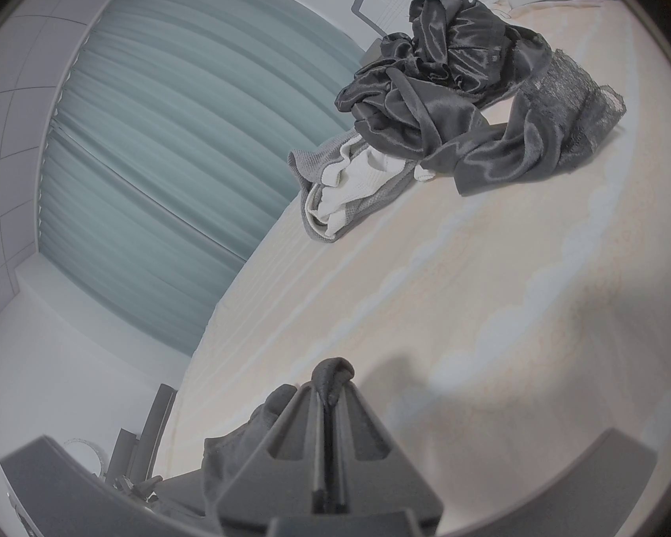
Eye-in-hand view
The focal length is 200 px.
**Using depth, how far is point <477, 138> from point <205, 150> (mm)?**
1559 millimetres

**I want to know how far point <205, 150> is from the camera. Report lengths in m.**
1.110 metres

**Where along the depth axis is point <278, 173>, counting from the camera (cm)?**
131.3 centimetres

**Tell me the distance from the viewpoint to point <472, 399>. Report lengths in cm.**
6.7 centimetres

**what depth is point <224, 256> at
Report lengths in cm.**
149.0 centimetres

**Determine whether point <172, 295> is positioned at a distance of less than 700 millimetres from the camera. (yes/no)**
no

